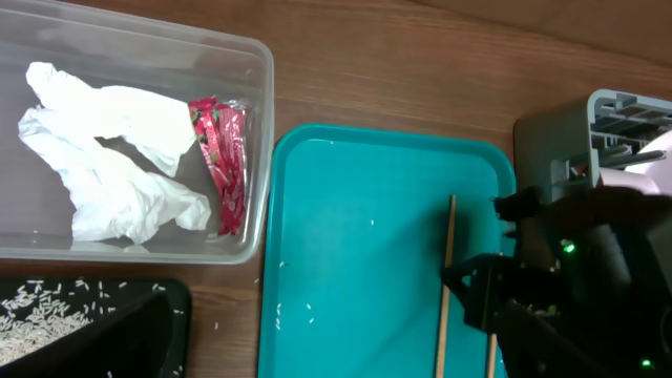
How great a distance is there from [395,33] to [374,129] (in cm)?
14.2

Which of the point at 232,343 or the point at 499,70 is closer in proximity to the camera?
the point at 232,343

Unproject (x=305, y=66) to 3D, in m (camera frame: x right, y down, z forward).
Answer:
(-0.038, -0.146, 0.403)

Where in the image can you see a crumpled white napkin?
(105, 158)

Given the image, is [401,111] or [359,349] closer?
[359,349]

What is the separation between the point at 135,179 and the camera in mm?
311

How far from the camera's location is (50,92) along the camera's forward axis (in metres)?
0.295

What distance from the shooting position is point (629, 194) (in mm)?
205

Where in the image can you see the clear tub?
(263, 125)

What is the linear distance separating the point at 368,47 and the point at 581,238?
322 millimetres

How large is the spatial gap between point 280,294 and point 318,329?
5.5cm

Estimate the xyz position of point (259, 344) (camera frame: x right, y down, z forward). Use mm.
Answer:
(-77, 156, 342)

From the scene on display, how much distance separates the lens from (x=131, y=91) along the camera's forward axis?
1.076 feet

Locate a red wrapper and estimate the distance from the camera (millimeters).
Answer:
(224, 158), 335 millimeters

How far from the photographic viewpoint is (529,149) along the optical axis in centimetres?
43.0

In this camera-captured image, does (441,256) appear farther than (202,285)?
Yes

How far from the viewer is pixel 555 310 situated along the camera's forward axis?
0.824 ft

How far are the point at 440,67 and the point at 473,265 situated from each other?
0.263 meters

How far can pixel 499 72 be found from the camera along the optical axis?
1.534 feet

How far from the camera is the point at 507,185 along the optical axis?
427 mm
